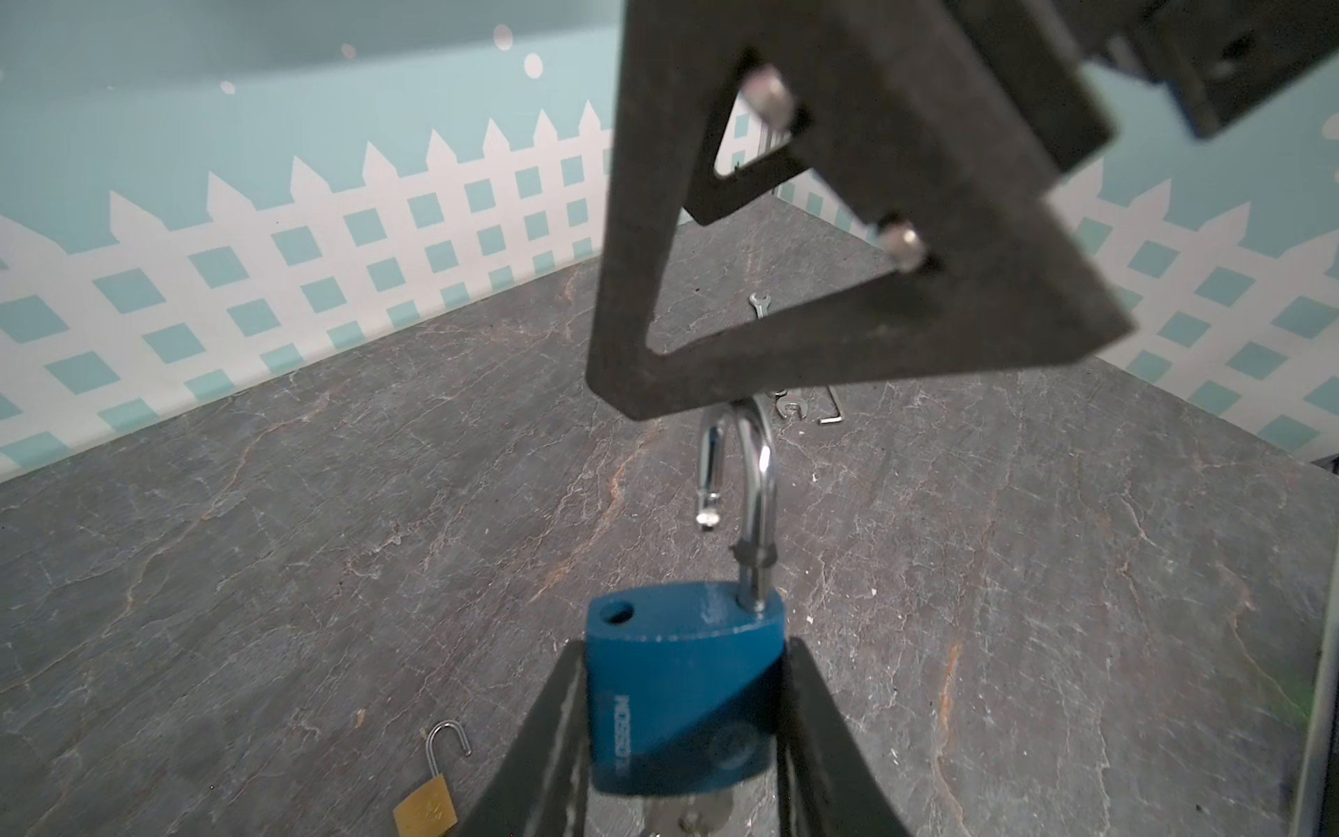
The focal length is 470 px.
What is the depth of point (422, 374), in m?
0.459
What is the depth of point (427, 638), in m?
0.301
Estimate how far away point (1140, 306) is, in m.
0.512
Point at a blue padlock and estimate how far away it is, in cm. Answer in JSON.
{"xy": [681, 695], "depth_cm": 8.3}
